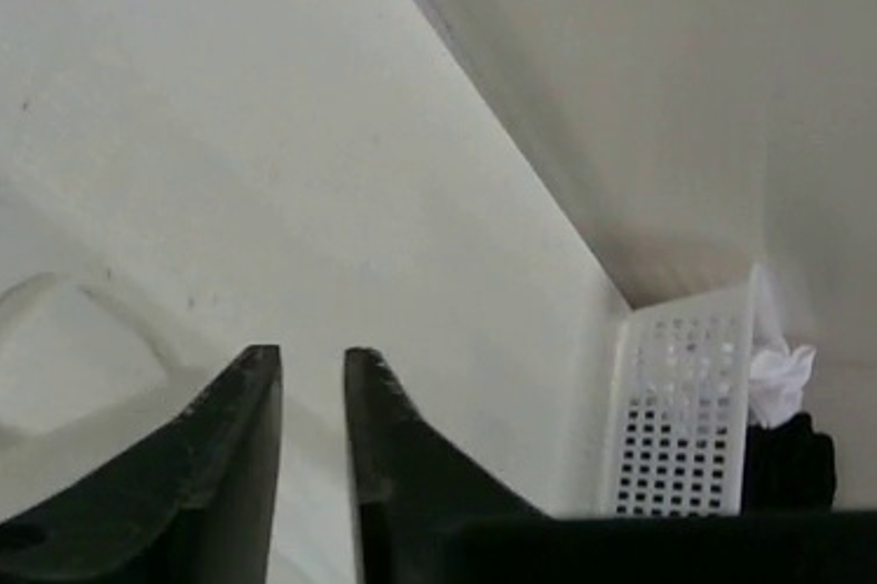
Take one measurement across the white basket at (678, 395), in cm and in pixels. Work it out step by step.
Real size ≈ 10.2 cm
Edges: (613, 390), (746, 399)
Size in pixels = √((746 − 613)² + (399 − 390)²) = 133 px
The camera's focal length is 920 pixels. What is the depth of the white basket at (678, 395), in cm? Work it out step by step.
Distance from the camera = focal length × real size / size in pixels = 920 × 10.2 / 133 = 70.6 cm
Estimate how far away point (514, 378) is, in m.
0.56
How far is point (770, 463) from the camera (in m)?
0.79
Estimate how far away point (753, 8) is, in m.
0.44
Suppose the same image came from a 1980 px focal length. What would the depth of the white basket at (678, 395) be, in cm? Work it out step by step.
Distance from the camera = focal length × real size / size in pixels = 1980 × 10.2 / 133 = 151.8 cm
